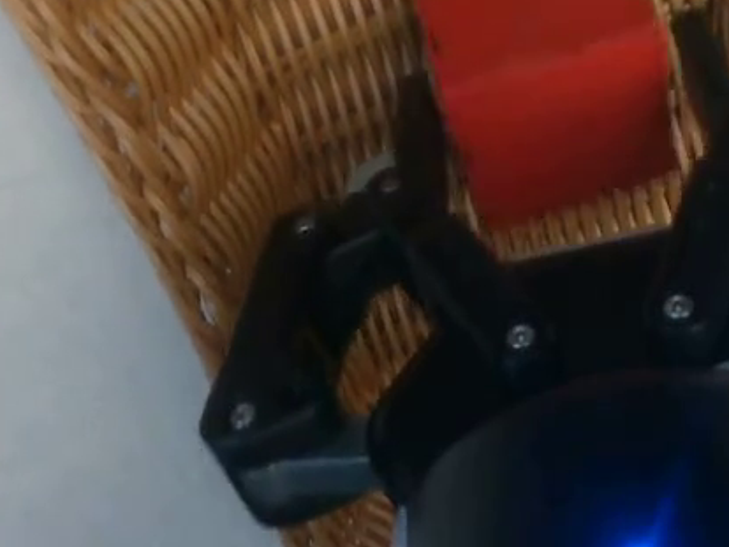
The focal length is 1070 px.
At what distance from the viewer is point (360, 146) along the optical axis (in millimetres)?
310

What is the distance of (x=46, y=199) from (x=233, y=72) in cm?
7.9

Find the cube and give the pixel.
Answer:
[552,78]

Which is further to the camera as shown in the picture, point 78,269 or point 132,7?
point 78,269

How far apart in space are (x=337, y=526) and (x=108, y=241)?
11.3 cm

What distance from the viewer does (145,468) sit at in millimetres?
384

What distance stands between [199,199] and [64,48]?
0.051 m

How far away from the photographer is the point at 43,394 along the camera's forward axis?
1.207 ft

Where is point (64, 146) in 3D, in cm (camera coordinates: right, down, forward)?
(-8.9, -3.8, 32.4)

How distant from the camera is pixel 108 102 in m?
0.252

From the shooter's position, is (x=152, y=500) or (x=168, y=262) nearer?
(x=168, y=262)

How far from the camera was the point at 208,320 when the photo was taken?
284 mm

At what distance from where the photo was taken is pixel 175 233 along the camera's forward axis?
0.269 meters

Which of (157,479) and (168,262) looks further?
(157,479)

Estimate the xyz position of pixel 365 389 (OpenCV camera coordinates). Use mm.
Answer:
(0, 37, 344)

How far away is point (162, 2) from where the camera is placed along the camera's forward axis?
269mm

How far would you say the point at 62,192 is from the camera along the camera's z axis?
331mm

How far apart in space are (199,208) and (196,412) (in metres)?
0.117
